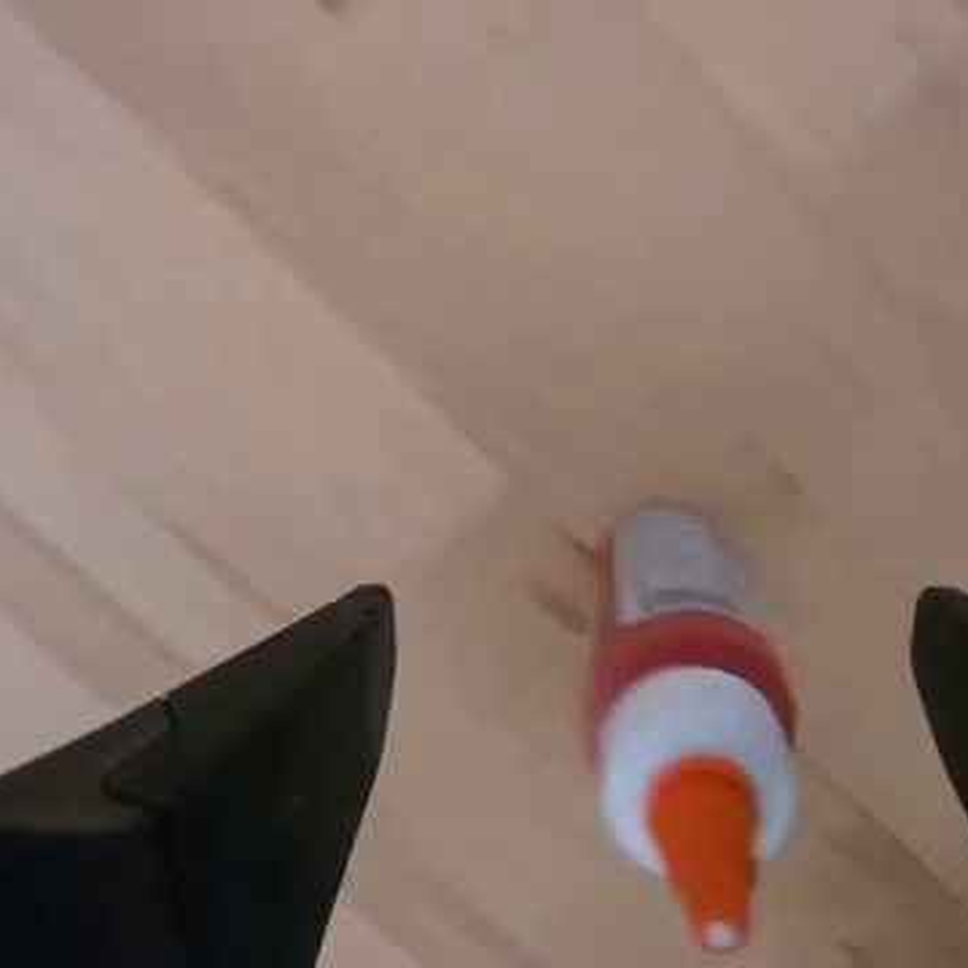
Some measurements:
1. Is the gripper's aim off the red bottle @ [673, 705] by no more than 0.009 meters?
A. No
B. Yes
A
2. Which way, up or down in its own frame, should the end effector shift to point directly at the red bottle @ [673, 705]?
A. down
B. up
A
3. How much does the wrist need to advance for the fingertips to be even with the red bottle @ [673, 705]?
16 millimeters
